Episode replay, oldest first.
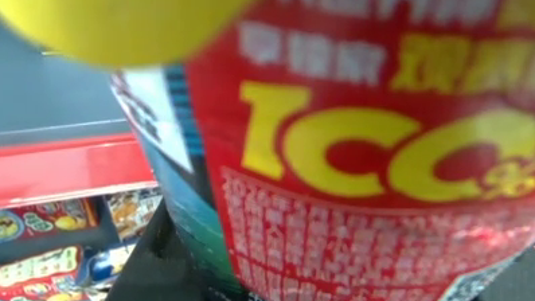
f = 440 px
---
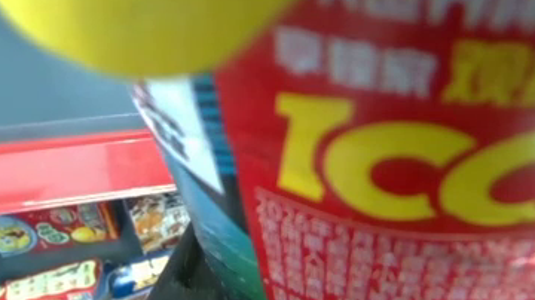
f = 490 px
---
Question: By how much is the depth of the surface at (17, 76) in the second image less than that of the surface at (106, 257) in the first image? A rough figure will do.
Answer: 8 in

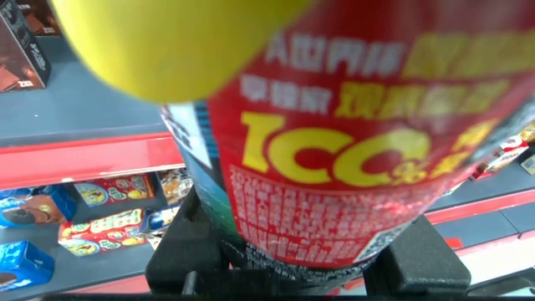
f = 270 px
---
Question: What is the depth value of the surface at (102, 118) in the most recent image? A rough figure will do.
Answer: 10 in

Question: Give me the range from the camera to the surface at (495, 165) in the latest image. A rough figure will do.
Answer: 30 in

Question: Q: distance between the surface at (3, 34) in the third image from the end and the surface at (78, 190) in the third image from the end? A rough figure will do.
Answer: 5 in

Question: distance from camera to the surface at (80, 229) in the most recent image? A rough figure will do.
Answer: 19 in

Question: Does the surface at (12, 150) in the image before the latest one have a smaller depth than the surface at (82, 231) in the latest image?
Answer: yes

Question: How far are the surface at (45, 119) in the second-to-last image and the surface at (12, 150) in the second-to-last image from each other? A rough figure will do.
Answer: 1 in

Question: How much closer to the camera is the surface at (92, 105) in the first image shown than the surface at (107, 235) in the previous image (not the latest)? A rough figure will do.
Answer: 14 in

